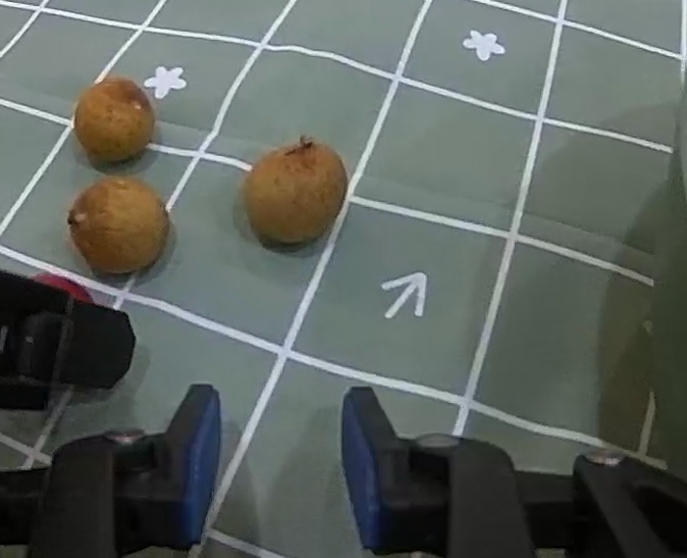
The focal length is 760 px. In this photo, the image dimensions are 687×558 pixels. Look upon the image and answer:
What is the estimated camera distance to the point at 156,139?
0.227 meters

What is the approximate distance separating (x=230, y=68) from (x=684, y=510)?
0.205m

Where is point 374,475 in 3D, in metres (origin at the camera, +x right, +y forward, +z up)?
(0.005, 0.108, -0.028)

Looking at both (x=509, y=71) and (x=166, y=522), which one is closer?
(x=166, y=522)

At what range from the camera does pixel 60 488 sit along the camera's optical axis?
82mm

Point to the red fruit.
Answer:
[66, 287]

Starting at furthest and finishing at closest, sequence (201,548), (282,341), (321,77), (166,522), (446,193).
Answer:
(321,77), (446,193), (282,341), (201,548), (166,522)

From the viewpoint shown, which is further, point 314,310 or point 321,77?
point 321,77

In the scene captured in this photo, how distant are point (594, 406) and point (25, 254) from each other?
16.1 centimetres

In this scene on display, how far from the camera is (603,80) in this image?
9.49 inches

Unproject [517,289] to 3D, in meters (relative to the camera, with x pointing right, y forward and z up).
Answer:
(0.046, 0.200, -0.003)

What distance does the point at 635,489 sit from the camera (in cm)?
8.5

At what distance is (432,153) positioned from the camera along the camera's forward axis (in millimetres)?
224

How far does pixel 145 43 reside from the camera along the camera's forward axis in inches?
9.86

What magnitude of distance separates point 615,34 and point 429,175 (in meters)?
0.099

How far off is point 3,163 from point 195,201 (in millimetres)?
68

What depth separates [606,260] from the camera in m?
0.204

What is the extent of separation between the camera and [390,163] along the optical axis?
0.728 ft
